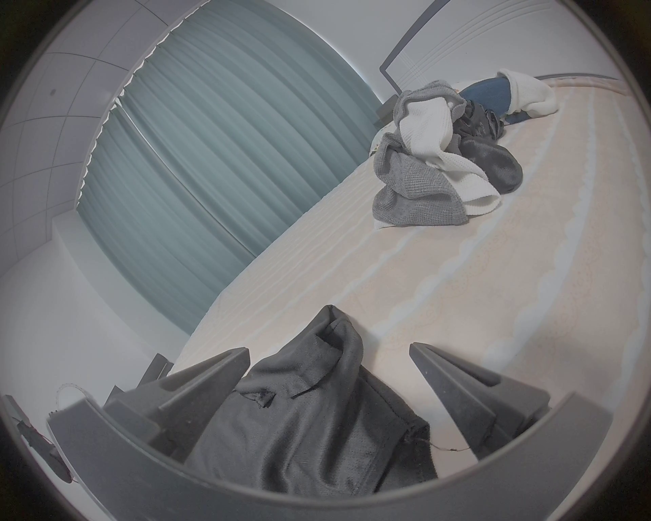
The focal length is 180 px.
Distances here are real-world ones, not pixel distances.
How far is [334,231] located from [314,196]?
1088 mm

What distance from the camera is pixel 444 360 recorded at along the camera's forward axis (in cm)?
6.7

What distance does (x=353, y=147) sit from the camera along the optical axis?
1258 mm

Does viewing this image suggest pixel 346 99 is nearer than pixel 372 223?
No

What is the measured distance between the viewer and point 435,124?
13.6 centimetres

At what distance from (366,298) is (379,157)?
0.21 metres

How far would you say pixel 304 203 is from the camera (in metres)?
1.41

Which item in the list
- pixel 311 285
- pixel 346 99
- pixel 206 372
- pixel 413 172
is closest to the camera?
pixel 206 372

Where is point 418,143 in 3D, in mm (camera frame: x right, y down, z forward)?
(112, -139, 170)

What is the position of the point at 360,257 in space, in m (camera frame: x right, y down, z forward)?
(0.051, -0.004, 0.247)

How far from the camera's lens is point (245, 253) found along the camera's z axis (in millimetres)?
1546

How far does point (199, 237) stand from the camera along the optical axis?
1429 millimetres

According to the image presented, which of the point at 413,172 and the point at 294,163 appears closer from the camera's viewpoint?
the point at 413,172

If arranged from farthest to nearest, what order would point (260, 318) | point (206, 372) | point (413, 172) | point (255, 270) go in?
1. point (255, 270)
2. point (260, 318)
3. point (413, 172)
4. point (206, 372)

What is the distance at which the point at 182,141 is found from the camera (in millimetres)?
1055

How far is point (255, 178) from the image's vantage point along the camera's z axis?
1283 mm

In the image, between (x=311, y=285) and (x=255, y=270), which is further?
(x=255, y=270)

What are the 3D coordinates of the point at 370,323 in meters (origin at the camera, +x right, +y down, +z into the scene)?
(0.042, 0.057, 0.153)

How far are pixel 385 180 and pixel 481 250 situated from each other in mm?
176

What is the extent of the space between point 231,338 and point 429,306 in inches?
16.75

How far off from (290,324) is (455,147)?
31.1 cm

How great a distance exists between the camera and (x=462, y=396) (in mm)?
45

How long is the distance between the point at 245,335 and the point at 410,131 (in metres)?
0.44
